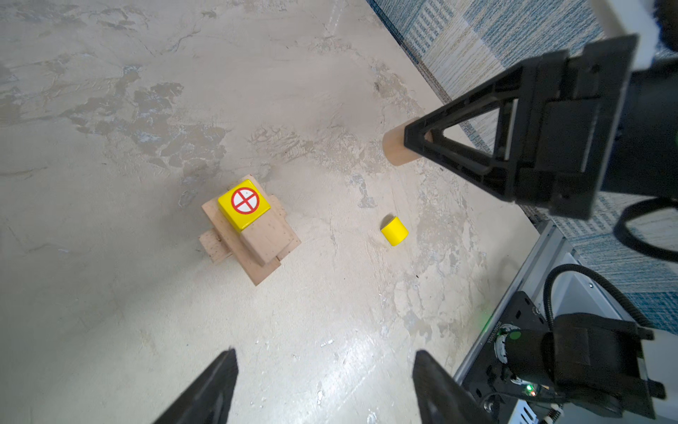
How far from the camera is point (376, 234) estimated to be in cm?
35.8

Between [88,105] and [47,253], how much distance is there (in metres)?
0.167

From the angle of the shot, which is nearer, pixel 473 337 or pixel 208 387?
pixel 208 387

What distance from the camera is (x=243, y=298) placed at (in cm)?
27.2

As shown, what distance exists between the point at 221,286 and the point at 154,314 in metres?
0.065

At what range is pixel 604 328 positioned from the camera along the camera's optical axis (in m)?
0.268

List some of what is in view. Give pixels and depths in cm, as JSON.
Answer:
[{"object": "red-marked yellow cube", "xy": [244, 204], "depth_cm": 18.4}]

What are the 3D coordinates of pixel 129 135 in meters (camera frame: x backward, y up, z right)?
(-0.289, 0.078, -0.239)

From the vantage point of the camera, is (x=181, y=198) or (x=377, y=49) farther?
(x=377, y=49)

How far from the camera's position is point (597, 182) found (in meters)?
0.094

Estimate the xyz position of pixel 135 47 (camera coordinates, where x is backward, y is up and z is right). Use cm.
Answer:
(-33.0, 20.3, -26.4)

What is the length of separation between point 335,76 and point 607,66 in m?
0.407

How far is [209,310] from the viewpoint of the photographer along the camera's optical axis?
0.843 feet

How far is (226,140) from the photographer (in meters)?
0.329

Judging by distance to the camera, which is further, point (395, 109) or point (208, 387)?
point (395, 109)

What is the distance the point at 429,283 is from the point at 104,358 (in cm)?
38.8

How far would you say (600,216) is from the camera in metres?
0.453

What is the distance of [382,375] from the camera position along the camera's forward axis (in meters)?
0.294
